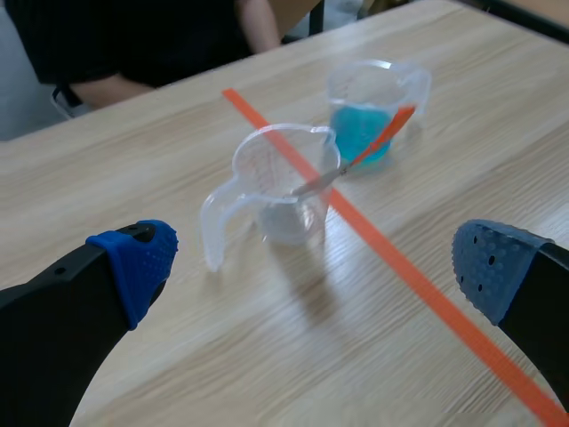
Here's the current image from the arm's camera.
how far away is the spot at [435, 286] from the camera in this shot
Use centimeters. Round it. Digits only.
32
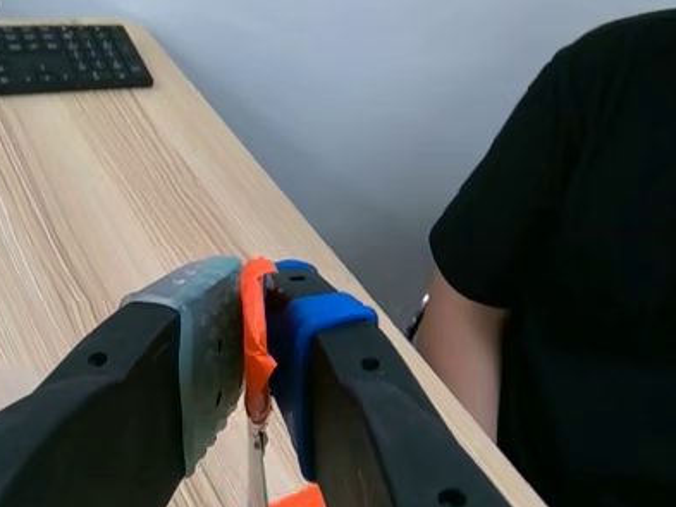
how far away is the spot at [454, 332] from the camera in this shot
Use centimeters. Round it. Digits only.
67
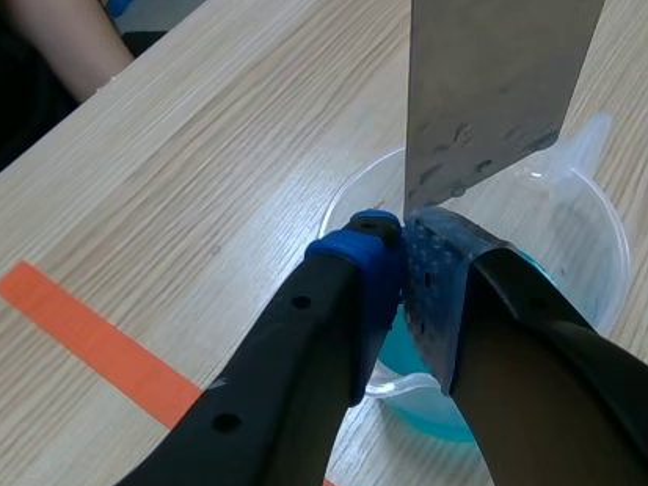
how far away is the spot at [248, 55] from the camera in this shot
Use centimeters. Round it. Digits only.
39
